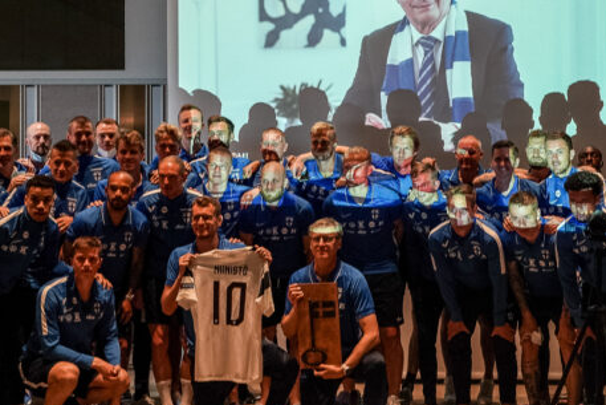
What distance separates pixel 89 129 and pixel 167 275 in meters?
1.64

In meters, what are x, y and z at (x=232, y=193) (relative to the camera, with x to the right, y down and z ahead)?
(-0.46, -0.06, 6.27)

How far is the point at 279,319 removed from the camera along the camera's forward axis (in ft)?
20.8

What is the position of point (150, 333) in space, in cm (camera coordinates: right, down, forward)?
(-99, 85, 626)

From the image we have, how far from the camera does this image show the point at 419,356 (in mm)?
6072

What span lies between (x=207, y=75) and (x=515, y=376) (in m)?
3.63

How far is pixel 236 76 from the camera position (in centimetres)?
782

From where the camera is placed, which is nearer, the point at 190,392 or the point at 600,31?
the point at 190,392

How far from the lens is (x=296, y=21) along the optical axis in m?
7.79

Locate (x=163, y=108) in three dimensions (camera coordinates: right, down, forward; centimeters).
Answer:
(-129, -88, 878)

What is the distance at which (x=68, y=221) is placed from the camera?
19.9 feet

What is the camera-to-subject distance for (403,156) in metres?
6.41

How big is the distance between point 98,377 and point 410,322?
2.78 m

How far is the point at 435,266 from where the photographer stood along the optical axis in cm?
580

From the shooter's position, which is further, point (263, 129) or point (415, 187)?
point (263, 129)

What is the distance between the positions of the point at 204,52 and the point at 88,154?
1.48 meters

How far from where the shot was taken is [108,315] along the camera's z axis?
5708mm

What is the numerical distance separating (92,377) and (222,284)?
920mm

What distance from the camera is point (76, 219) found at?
19.6 ft

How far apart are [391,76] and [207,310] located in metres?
2.91

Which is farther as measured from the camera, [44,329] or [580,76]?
[580,76]
